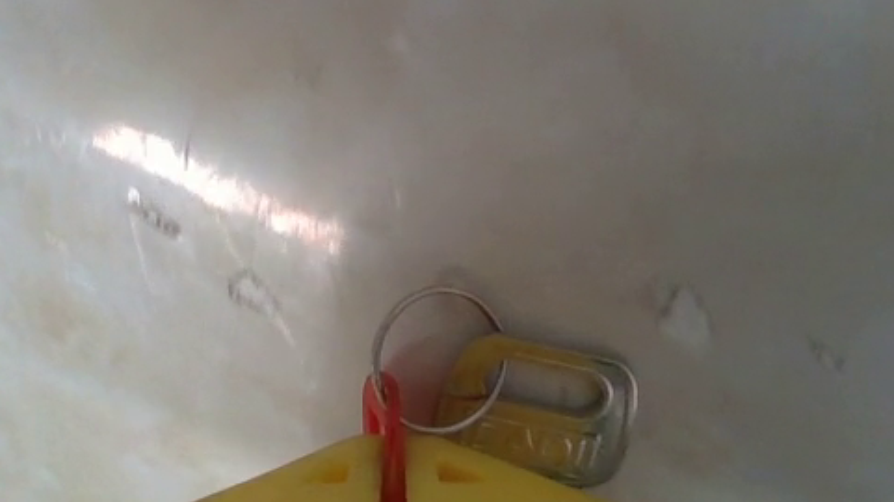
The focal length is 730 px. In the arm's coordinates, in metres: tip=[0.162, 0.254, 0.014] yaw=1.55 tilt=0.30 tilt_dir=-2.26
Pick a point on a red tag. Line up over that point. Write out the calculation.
Red tag: pixel (385, 408)
Going straight down, the gripper lands at: (408, 441)
Offset right in the image: about -0.002 m
Offset up in the image: about 0.008 m
Image right, in the arm's axes = (cos(yaw), sin(yaw)) = (cos(1.55), sin(1.55)) = (0.021, 1.000)
Image up, in the arm's axes = (-sin(yaw), cos(yaw)) = (-1.000, 0.021)
Move = offset right * image right + offset up * image up = -0.002 * (0.021, 1.000) + 0.008 * (-1.000, 0.021) = (-0.008, -0.002) m
Goal = tip + move = (0.162, 0.254) + (-0.008, -0.002) = (0.154, 0.252) m
Length of the move = sqrt((-0.008)^2 + (-0.002)^2) = 0.008 m
Lined up already (within 0.02 m)? 0.008 < 0.02, so yes
